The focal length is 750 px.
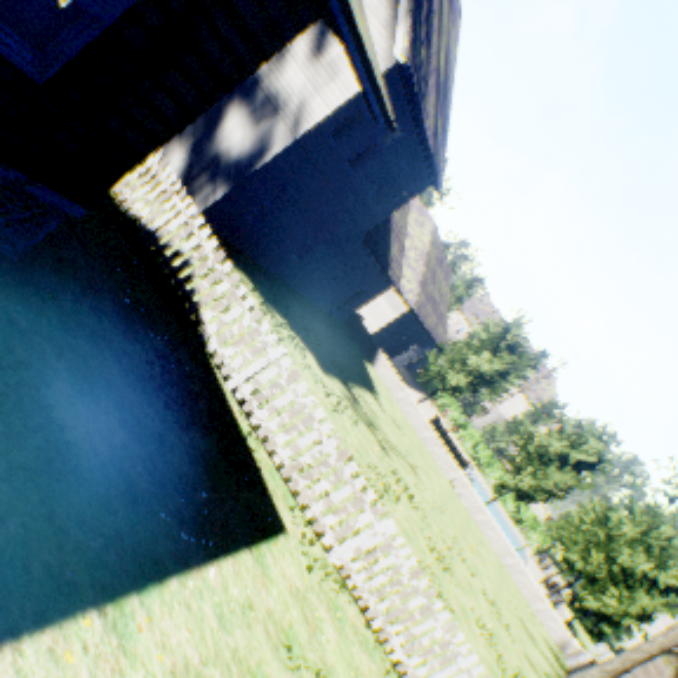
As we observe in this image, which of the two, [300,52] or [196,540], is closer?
[196,540]

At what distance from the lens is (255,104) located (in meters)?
21.5

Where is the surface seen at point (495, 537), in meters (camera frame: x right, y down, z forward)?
(7.69, 10.20, 39.71)

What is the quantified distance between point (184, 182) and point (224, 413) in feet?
35.9

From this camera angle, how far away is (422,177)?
29.3 m

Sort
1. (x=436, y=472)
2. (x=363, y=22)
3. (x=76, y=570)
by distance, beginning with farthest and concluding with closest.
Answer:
(x=436, y=472), (x=363, y=22), (x=76, y=570)

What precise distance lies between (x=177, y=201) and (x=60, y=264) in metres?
4.78

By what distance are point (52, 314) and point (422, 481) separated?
78.4 ft

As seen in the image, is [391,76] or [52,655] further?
[391,76]

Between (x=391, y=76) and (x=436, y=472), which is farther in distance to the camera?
(x=436, y=472)

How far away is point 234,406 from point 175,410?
3010 mm

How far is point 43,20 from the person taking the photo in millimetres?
8992

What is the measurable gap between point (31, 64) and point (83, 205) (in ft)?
7.87

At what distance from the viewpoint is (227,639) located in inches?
310

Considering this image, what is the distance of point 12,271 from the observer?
8.53 meters

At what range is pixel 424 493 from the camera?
2942 cm

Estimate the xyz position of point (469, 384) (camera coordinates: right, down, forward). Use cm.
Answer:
(677, 257, 4250)

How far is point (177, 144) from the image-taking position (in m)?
21.8

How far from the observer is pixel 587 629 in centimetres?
6597

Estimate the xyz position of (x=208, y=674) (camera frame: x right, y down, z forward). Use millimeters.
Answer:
(-1292, 3279, 7101)

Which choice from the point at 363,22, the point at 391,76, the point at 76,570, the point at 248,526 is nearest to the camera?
the point at 76,570

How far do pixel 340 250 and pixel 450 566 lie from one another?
1314cm

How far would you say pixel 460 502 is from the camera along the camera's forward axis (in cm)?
3922
